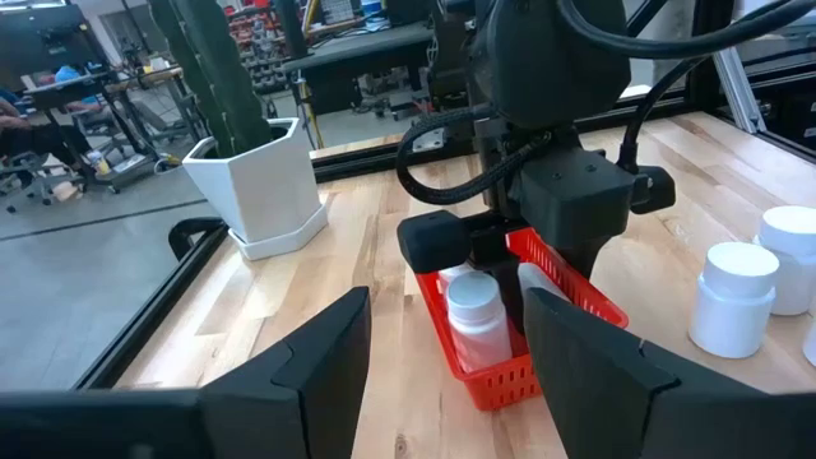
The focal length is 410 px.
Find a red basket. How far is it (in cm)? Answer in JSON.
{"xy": [500, 384], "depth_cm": 26.3}
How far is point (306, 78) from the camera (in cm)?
100.6
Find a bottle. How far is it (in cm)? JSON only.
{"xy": [477, 314], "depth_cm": 25.5}
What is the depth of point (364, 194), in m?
0.61
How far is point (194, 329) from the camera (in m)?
0.43
